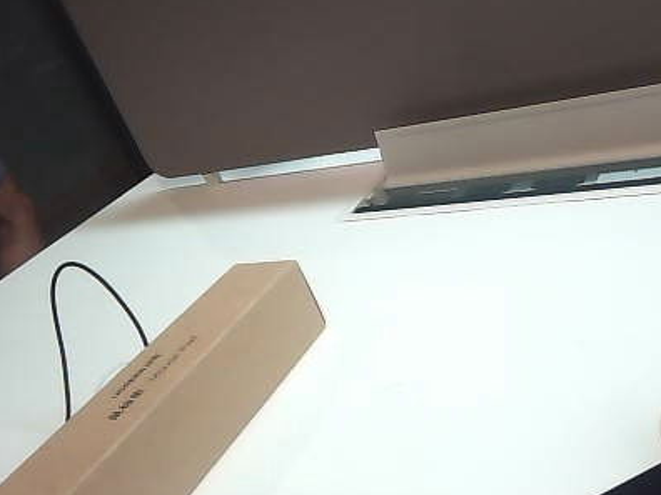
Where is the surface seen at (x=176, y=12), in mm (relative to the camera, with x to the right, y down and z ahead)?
(-181, -277, 923)

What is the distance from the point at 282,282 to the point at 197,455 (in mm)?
146

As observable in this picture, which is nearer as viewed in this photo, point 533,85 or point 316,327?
point 316,327

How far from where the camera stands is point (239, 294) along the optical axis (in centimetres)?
57.8

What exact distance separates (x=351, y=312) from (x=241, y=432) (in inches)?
5.70

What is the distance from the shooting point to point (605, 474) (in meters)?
0.385

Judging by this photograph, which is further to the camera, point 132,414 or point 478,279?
point 478,279

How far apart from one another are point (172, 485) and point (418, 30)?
1.685 feet

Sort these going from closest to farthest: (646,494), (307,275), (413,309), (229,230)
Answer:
(646,494), (413,309), (307,275), (229,230)

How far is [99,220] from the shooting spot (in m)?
1.134

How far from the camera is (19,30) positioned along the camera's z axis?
3245 millimetres

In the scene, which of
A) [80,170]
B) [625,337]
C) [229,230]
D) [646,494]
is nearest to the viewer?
[646,494]

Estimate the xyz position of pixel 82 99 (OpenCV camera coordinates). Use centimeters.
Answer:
(-108.8, -65.3, 346.2)

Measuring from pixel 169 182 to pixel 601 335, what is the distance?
83.3 cm

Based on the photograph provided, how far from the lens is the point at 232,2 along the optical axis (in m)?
0.873

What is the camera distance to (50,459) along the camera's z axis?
1.534 feet

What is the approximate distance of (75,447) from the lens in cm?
46.8

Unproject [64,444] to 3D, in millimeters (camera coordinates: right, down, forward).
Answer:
(-164, 122, 478)

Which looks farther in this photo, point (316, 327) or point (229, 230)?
point (229, 230)

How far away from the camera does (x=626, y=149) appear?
0.708m

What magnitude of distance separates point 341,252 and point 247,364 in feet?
0.728

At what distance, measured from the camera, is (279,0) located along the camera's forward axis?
84.1 centimetres

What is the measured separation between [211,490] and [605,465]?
0.248 meters
